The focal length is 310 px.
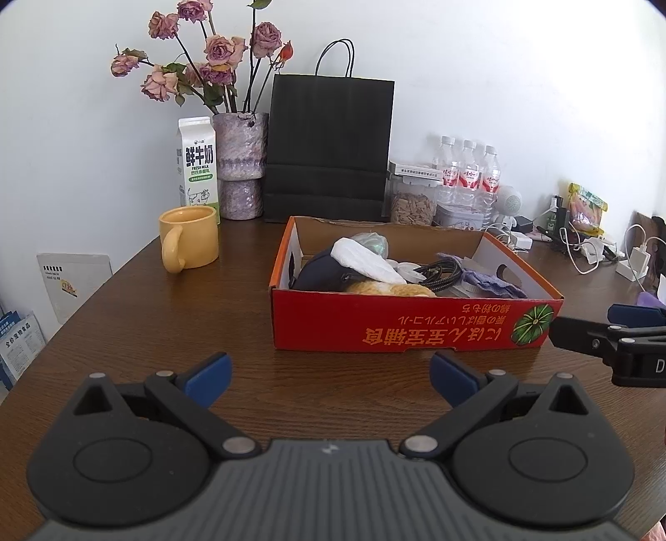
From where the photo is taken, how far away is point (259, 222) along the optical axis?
0.670m

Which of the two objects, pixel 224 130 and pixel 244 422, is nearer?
pixel 244 422

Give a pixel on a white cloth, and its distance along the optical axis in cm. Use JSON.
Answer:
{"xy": [362, 260], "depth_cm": 33.0}

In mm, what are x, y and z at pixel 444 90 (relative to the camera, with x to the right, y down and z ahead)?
(283, -468, 640)

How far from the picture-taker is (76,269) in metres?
0.835

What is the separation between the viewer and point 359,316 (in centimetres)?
28.4

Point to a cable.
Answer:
[437,275]

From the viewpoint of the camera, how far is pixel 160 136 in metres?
0.671

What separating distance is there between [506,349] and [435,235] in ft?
0.763

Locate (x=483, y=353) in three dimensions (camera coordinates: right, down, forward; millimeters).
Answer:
(172, 85, 315)

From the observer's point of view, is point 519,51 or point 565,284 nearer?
point 565,284

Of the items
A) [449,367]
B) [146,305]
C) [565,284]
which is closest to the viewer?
[449,367]

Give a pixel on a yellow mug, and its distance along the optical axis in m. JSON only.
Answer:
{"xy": [190, 244], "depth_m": 0.429}

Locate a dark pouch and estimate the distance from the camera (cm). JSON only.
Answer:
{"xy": [325, 273], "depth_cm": 31.6}

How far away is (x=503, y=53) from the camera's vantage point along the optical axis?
57.5 centimetres

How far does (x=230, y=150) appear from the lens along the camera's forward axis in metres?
0.589

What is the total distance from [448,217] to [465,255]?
7.06 inches

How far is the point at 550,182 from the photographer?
737 millimetres

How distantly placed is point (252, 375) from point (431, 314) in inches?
7.01

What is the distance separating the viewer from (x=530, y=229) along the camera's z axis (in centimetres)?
75.1

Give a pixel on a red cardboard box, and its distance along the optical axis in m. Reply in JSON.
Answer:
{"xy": [400, 325], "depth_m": 0.291}

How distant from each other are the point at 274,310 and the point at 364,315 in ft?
0.268
